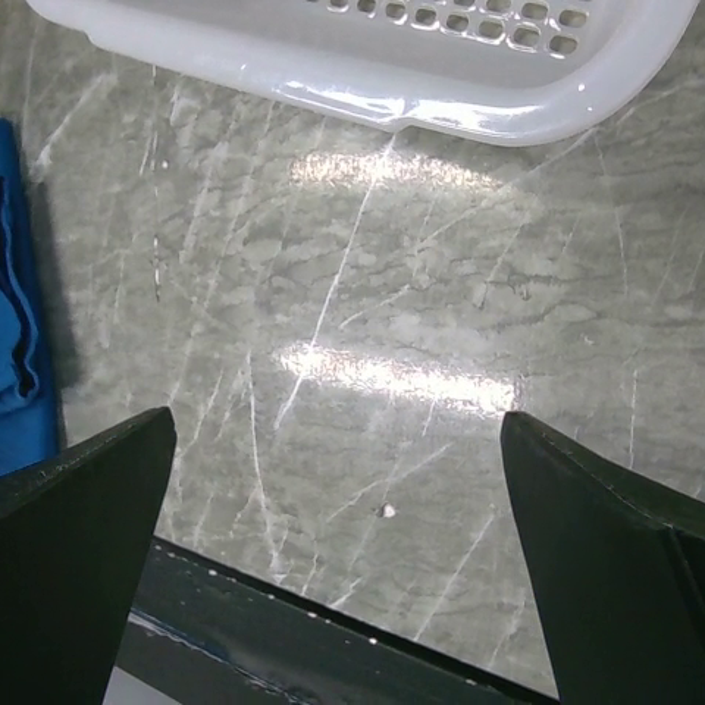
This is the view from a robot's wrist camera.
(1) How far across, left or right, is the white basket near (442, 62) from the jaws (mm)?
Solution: 43 mm to the right.
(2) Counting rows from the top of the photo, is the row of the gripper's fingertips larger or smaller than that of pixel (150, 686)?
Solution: The row number is smaller for the gripper's fingertips.
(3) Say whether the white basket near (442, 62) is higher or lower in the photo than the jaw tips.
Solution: In the photo, the white basket near (442, 62) appears higher than the jaw tips.
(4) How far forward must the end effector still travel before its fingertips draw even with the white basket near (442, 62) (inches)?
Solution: I'd say 7 in.
